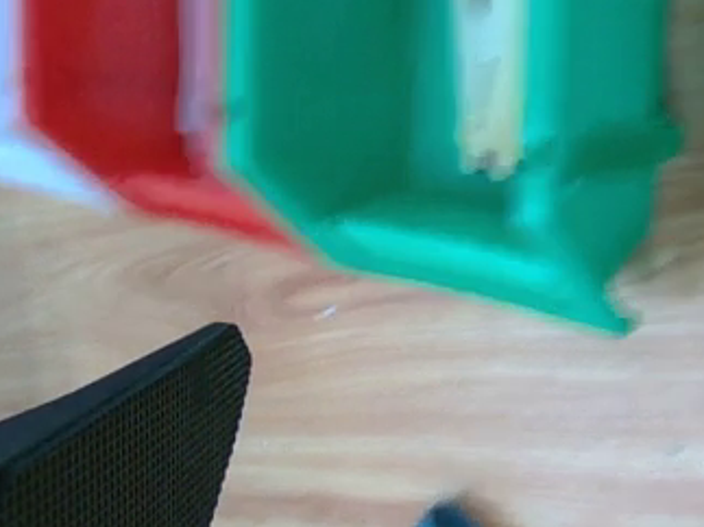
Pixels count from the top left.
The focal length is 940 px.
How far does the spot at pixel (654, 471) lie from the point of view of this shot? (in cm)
About 29.7 cm.
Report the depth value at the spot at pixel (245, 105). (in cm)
Roughly 29.6 cm.
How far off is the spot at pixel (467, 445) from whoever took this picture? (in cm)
Roughly 35.4 cm from the viewpoint.
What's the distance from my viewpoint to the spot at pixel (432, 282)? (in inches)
Close to 12.1 in.
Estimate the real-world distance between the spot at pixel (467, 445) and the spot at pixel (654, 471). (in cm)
Just about 7.9 cm.
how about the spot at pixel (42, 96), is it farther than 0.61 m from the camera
no
